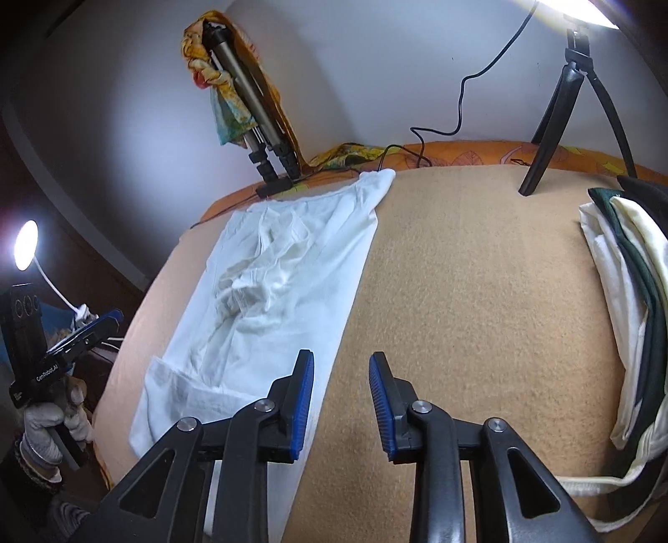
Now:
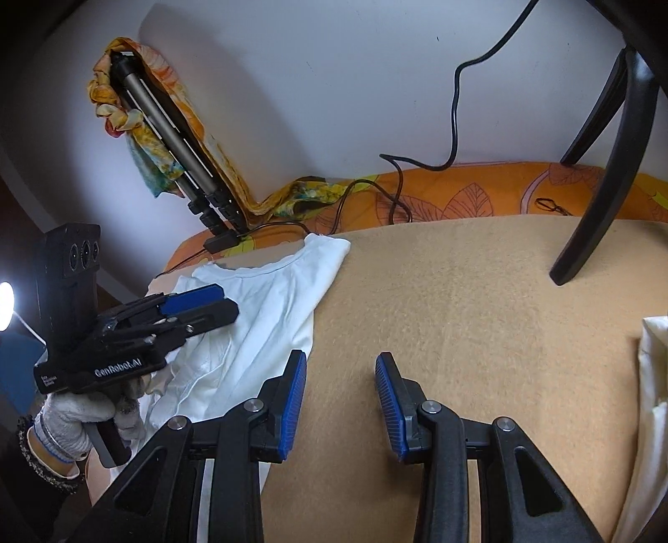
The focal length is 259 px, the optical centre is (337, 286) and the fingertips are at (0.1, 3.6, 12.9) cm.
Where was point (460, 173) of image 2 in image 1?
[462, 145]
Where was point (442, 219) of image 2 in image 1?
[452, 165]
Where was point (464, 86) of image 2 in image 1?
[467, 89]
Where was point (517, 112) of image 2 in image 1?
[500, 108]
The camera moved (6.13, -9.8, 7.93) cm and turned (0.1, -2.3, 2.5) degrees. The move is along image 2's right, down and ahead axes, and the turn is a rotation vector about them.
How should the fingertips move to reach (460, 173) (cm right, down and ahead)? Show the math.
In image 1: (462, 145)
Lens distortion: too large to triangulate
Depth by eye ≈ 20.5 cm
Right of the camera ≈ 11.5 cm
Down from the camera ≈ -10.5 cm
From the fingertips = (right, down, depth) − fingertips = (11.5, -10.5, 20.5) − (0.1, 3.6, 12.9) = (11.4, -14.1, 7.6) cm
Is that point where the fingertips would close? no
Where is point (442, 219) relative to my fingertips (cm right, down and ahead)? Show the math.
In image 1: (452, 165)
Lens distortion: too large to triangulate
Depth by eye ≈ 18.2 cm
Right of the camera ≈ 8.1 cm
Down from the camera ≈ -5.1 cm
From the fingertips = (right, down, depth) − fingertips = (8.1, -5.1, 18.2) − (0.1, 3.6, 12.9) = (8.0, -8.7, 5.3) cm
Is that point where the fingertips would close? no
